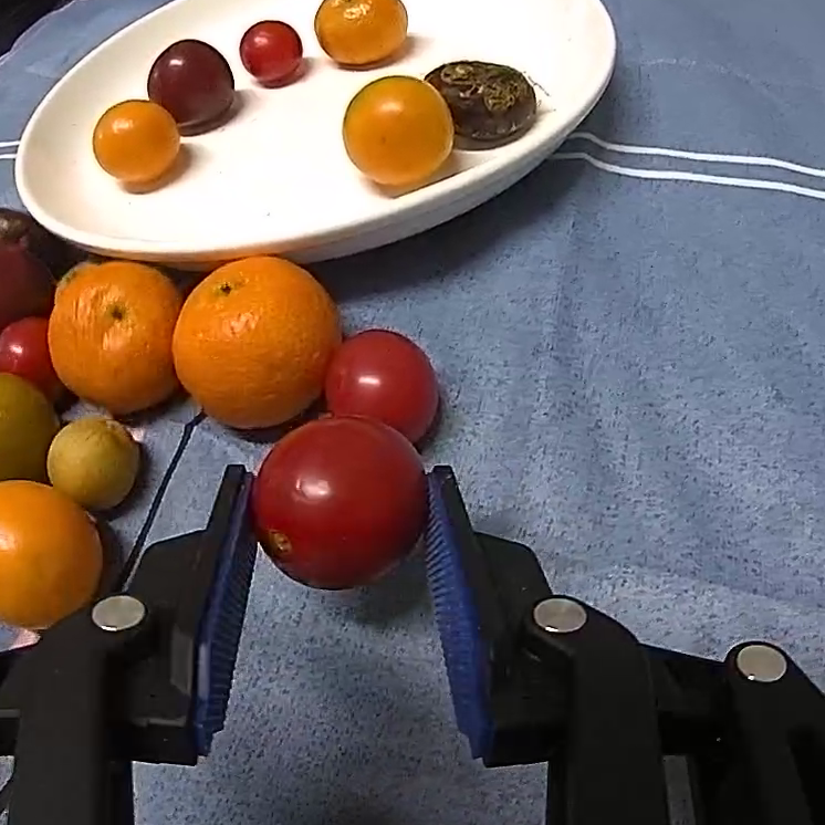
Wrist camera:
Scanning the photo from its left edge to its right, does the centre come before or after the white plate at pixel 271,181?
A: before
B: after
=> B
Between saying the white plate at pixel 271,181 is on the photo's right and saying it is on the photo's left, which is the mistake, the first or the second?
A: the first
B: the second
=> A
